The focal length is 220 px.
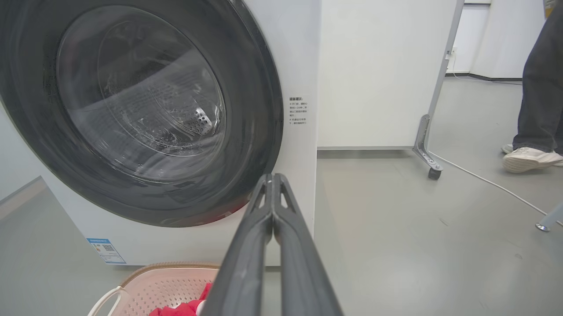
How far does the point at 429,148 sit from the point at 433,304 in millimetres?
1028

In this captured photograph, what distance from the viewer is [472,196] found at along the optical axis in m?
0.869

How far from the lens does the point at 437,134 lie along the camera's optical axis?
4.730 feet

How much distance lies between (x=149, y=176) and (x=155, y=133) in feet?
0.305

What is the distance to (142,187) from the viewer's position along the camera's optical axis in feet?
1.490

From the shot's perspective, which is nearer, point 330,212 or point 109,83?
point 109,83

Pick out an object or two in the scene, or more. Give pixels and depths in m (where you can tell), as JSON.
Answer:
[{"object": "floor cable", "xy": [484, 179]}, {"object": "laundry basket", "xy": [154, 285], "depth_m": 0.485}]

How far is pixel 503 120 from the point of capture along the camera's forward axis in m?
1.563

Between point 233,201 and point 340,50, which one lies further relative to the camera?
point 340,50

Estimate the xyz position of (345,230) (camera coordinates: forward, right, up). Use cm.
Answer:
(76.8, 22.9, -19.8)

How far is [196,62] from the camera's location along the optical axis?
1.165 ft

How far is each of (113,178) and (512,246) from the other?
1.113m

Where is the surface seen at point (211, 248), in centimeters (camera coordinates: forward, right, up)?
(56.5, -18.3, -19.3)

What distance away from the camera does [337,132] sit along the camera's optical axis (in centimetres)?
109.8

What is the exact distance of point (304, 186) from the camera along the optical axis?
18.24 inches

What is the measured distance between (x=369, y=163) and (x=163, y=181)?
1033mm

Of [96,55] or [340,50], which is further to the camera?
[340,50]

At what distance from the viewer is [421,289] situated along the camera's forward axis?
0.556 m
